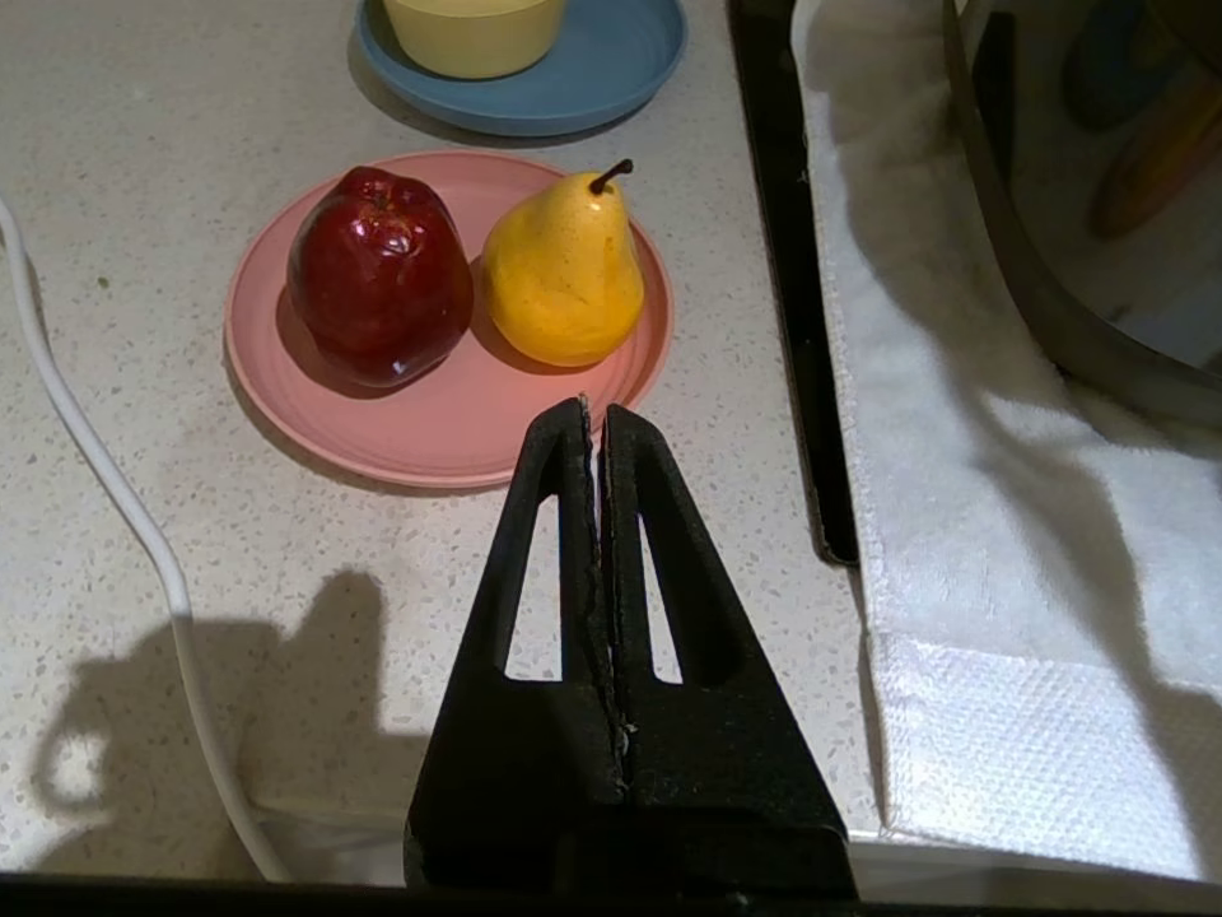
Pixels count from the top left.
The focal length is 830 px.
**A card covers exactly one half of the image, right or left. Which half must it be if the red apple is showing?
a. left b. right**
b

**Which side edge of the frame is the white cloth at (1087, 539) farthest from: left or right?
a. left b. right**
a

